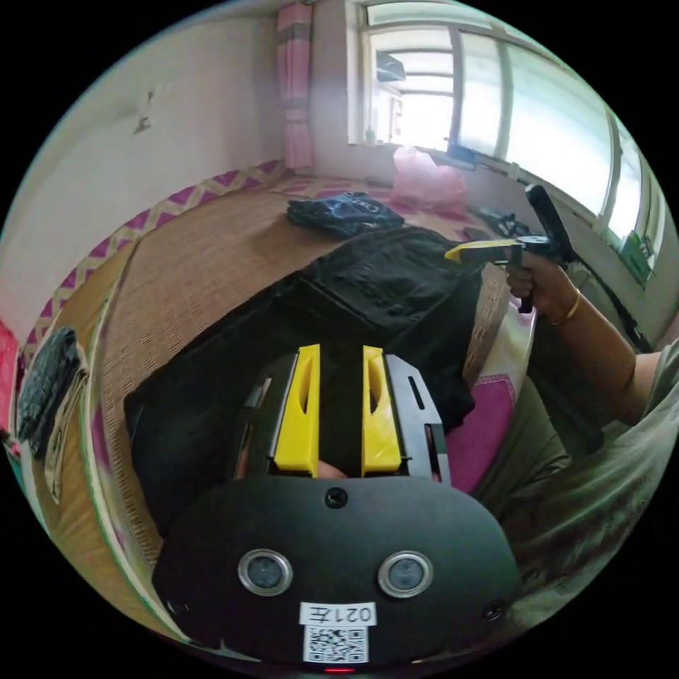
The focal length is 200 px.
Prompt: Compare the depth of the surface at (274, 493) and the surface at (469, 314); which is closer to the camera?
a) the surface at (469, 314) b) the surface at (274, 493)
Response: b) the surface at (274, 493)

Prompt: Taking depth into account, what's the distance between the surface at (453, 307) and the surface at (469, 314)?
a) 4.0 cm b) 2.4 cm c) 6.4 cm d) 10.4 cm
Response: a) 4.0 cm

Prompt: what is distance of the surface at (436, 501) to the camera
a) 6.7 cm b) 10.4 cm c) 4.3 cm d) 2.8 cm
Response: c) 4.3 cm

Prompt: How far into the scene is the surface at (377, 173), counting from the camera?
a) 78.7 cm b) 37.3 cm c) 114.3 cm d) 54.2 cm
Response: c) 114.3 cm

